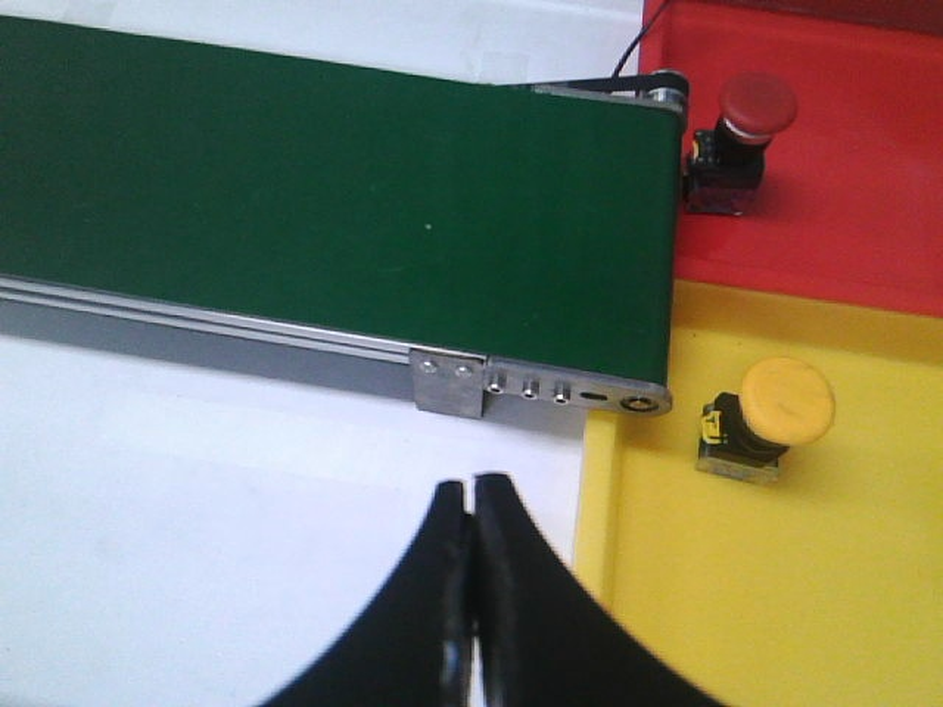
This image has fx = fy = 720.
**Question:** distance from fingertips to the yellow tray located at 793,589?
A. 0.75 m B. 0.45 m C. 1.24 m D. 0.27 m
**Answer:** D.

**Question:** How far are the gripper fingertips from the red tray located at 843,227?
A. 1.79 m B. 0.38 m C. 0.83 m
**Answer:** B.

